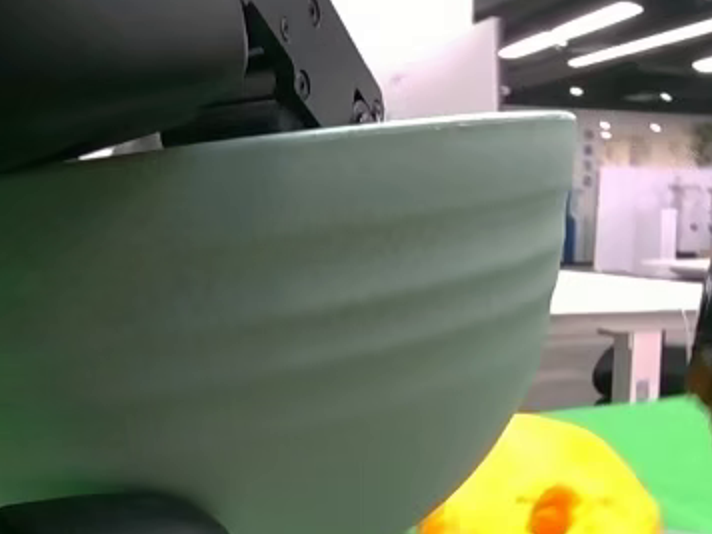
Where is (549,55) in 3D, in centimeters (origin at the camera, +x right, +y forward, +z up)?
(147.3, 631.9, 163.4)

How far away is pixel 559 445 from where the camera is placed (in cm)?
38.0

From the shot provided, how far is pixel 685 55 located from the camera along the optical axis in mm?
6232

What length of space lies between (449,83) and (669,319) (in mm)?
601

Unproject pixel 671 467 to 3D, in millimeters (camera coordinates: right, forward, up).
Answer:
(238, 615, -153)

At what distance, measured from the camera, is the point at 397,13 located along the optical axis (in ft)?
8.161

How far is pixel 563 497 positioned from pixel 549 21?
632.4 cm

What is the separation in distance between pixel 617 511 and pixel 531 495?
1.69 inches

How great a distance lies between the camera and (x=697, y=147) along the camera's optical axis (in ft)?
21.075

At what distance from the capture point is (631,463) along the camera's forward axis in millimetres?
623

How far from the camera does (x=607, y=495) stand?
35.8cm

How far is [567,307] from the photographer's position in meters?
1.333

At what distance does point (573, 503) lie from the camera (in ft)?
1.147

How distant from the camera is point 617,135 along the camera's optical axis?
21.230 feet

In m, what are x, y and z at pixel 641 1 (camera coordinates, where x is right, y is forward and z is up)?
(2.063, 6.042, 1.938)
